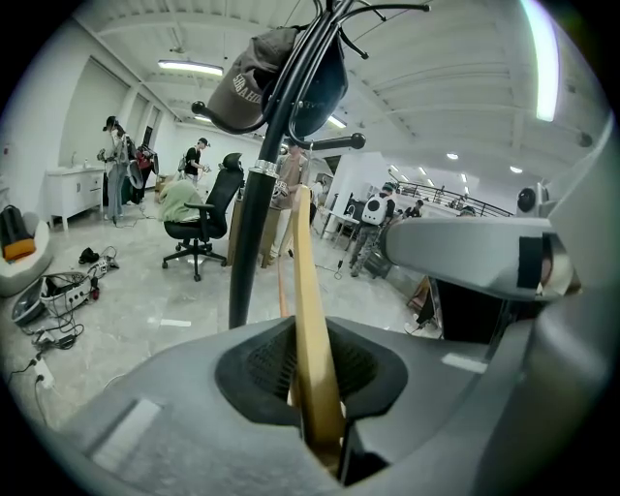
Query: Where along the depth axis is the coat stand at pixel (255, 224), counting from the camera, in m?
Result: 0.25 m
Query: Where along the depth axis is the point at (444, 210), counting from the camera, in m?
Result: 3.38 m
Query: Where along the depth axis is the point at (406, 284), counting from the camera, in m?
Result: 2.42 m
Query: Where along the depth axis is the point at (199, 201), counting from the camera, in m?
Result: 1.29 m
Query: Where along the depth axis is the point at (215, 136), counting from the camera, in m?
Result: 3.74 m
